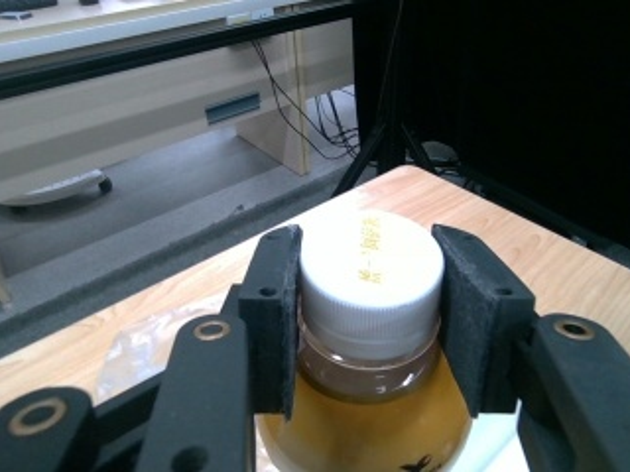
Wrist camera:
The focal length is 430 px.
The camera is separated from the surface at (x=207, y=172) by 1.94 metres.
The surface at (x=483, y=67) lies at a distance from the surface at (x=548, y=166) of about 0.37 metres.
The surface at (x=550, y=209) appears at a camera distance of 1.35 metres.
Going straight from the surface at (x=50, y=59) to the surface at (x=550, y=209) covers 1.46 metres.
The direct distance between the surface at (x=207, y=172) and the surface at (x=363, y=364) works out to 1.94 metres.
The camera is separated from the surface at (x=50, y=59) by 1.01 metres.
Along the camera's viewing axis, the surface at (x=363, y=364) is 0.09 metres out.
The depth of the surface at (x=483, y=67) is 1.35 metres.
